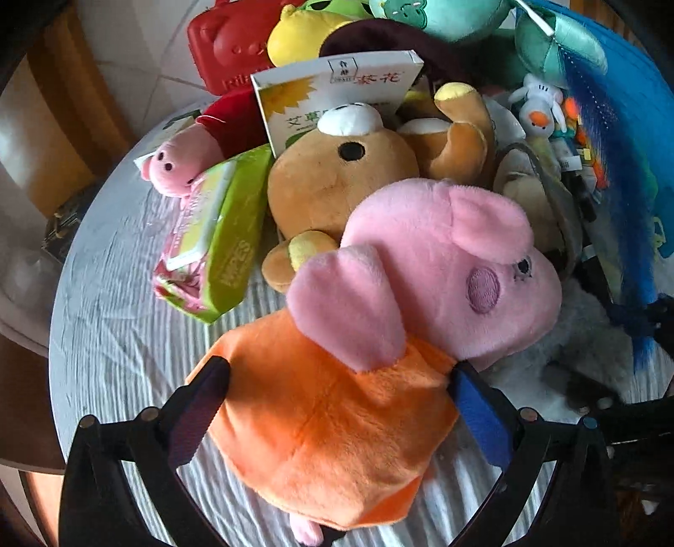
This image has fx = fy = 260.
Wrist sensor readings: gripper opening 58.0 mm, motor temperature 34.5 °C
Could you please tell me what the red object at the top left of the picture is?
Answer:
It is a red case with a raised animal face on its front.
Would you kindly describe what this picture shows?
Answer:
A two-jawed gripper reaches around a pink plush pig in orange clothing on a grey-covered table crowded with other soft toys, a box and a green pack of wipes.
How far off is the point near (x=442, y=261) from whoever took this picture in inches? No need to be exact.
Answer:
Roughly 3 inches from the viewpoint.
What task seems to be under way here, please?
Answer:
Picking up a plush toy
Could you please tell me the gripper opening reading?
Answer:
The gripper opening reading is 58.0 mm.
